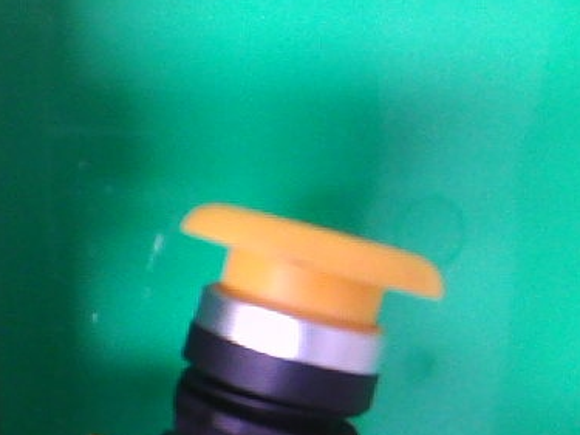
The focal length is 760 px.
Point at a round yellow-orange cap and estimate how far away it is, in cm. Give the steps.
Position in the image: (319, 274)
Edge pixels: (297, 314), (320, 227)
Span in the image = sqrt((320 - 297)^2 + (314 - 227)^2) = 90 px
True span: about 1.1 cm
Depth = focal length * true span / span in the image = 760 * 1.1 / 90 = 9.3 cm
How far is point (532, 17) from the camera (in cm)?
16.0
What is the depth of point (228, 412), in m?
0.096
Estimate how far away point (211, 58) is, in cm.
15.1
